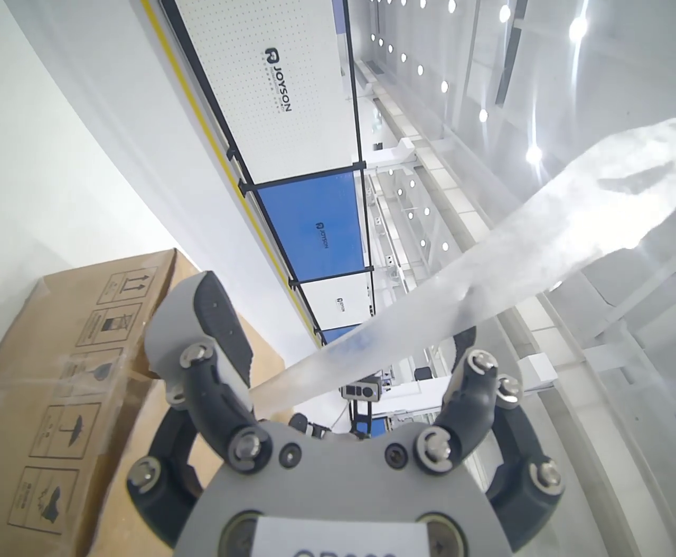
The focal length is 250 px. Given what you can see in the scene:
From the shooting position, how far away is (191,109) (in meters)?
1.693

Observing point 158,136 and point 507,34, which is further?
point 507,34

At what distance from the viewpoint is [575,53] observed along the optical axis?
12.103ft

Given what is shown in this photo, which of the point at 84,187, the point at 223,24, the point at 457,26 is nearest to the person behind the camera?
the point at 84,187

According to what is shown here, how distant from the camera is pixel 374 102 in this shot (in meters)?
8.391

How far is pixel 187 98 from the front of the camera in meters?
1.667

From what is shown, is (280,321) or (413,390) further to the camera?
(413,390)

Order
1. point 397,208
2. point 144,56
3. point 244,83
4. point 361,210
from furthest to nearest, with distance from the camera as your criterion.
point 397,208
point 361,210
point 244,83
point 144,56

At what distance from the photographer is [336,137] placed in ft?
6.871

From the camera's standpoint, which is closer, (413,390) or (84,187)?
(84,187)

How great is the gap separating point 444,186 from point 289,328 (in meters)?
6.298

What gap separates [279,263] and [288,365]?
1.227 meters

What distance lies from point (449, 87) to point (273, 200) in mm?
6889

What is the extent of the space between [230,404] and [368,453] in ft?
0.127

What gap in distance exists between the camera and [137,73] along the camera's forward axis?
3.999 ft

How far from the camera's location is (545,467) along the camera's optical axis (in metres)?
0.063

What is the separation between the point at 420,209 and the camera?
8.309 m

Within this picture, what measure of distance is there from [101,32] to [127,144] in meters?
0.507

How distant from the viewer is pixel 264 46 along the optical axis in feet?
5.236

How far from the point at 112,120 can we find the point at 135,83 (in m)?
0.335

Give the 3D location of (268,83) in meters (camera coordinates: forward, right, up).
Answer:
(1.761, -0.552, 1.413)

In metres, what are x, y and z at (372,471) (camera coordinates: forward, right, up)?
(0.058, 0.006, -0.046)

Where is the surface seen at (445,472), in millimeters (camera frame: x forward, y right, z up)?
(57, 24, -46)
